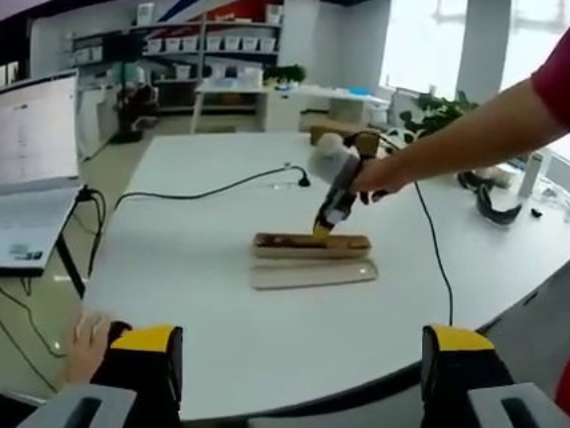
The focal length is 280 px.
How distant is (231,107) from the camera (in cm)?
508.1

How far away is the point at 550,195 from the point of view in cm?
101.4

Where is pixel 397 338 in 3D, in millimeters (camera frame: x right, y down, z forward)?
(172, 198, 388)

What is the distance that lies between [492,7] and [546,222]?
8.797 feet

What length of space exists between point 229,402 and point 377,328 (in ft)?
0.825

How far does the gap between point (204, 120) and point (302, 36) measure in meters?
2.721

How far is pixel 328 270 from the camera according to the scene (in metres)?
0.527

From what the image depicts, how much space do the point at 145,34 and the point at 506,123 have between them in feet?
21.270

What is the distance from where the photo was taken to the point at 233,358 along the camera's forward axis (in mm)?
353

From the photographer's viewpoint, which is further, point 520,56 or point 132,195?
point 520,56

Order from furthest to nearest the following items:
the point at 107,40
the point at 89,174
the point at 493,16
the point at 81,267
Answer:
the point at 107,40 > the point at 89,174 > the point at 493,16 > the point at 81,267

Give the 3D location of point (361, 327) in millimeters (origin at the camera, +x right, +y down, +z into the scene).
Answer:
(117, 181, 410)

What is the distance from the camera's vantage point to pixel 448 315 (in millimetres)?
422

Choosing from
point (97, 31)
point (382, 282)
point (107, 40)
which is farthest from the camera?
point (97, 31)

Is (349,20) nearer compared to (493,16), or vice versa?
(493,16)

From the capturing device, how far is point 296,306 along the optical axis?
0.447 meters

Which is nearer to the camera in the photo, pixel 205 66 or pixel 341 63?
pixel 205 66

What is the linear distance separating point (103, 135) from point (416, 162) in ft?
14.120

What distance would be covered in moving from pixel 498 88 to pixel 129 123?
497.6 cm

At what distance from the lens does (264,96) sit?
335.4cm

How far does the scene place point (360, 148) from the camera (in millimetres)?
1139

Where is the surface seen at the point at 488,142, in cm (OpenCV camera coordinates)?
(25.8, -9.0, 28.3)

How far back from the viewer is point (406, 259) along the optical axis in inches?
22.15
